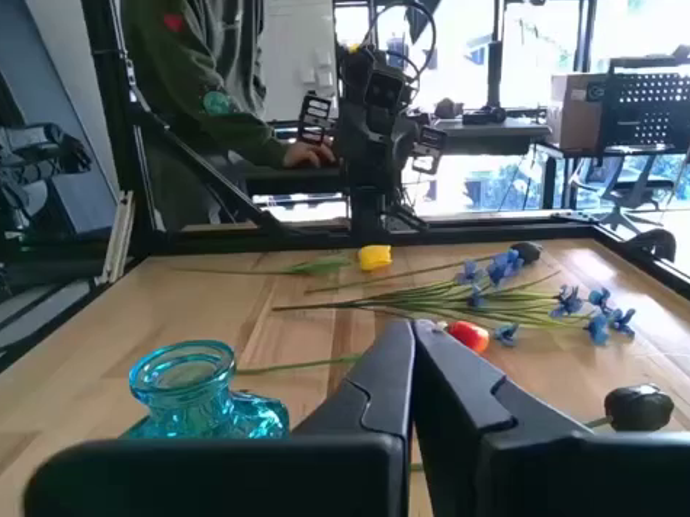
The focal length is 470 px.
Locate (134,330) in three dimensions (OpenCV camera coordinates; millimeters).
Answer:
(-233, 80, 536)

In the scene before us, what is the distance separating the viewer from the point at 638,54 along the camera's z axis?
6.944 feet

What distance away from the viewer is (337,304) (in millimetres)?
565

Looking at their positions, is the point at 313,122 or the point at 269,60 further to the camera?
the point at 269,60

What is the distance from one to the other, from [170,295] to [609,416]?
0.513 m

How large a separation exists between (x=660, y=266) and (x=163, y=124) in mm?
721

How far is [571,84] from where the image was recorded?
2.209 m

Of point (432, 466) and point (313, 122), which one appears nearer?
point (432, 466)

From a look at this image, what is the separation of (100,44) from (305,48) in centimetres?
271.1

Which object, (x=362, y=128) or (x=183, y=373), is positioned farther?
(x=362, y=128)

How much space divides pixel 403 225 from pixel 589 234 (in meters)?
0.304

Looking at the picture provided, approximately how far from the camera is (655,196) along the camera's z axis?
10.133 feet

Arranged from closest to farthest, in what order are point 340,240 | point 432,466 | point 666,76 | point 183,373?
point 432,466 < point 183,373 < point 340,240 < point 666,76

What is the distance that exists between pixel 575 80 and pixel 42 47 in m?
3.086

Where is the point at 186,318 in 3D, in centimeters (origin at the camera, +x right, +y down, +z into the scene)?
(-18.2, 7.0, 55.5)

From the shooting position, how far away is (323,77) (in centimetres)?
320.1

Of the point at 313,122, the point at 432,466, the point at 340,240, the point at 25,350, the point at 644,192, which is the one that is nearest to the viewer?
the point at 432,466

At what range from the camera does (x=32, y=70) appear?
284.4 centimetres

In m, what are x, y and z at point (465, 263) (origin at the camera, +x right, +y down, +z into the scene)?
(0.166, 0.007, 0.640)

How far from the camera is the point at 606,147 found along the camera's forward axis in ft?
7.208

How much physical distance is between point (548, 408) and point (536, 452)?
0.070ft

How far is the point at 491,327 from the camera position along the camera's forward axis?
49.1 cm

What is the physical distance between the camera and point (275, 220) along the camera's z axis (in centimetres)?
77.0
